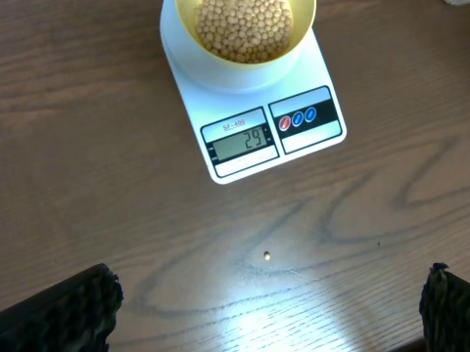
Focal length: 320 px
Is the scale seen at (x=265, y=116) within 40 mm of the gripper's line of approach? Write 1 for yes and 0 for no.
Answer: 1
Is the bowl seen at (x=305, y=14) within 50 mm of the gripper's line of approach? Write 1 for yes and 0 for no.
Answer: 0
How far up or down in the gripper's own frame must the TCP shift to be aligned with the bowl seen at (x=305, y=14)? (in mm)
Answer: 78 mm up.
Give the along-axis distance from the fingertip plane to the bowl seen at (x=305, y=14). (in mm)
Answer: 252 mm.
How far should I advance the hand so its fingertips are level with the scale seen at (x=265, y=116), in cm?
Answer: 25.2 cm.
